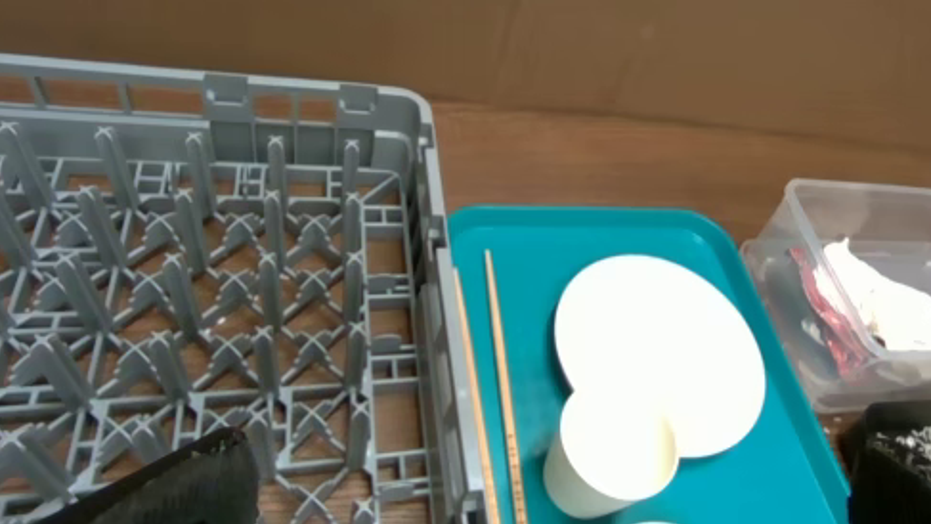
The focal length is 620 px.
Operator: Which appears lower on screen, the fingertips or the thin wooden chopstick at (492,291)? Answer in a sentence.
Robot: The fingertips are lower in the photo.
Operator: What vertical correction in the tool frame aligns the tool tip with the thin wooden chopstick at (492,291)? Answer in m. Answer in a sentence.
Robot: For the arm to point straight at the thin wooden chopstick at (492,291), its up/down shift in the tool frame is 0.193 m down.
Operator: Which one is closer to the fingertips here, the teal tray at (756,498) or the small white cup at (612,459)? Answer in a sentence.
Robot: Looking at the teal tray and the small white cup at (612,459), the one closer to the robot's fingers is the small white cup.
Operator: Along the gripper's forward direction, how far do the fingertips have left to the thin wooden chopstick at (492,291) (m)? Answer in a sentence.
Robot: In the gripper's forward direction, the gap from the tips to the thin wooden chopstick at (492,291) measures 0.377 m.
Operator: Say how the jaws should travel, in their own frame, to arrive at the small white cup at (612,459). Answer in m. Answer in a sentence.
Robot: Using the gripper's own axes, the move from the fingertips to the small white cup at (612,459) is 0.034 m to the right, 0.207 m down and 0.205 m forward.
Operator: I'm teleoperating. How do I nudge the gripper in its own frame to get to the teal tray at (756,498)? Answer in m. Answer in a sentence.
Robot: The fingertips will meet the teal tray at (756,498) after a gripper-frame move of 0.154 m to the right, 0.314 m down and 0.270 m forward.
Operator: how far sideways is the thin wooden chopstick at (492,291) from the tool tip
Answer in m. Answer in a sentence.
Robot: With respect to the gripper tips, the lateral displacement of the thin wooden chopstick at (492,291) is 0.053 m to the left.
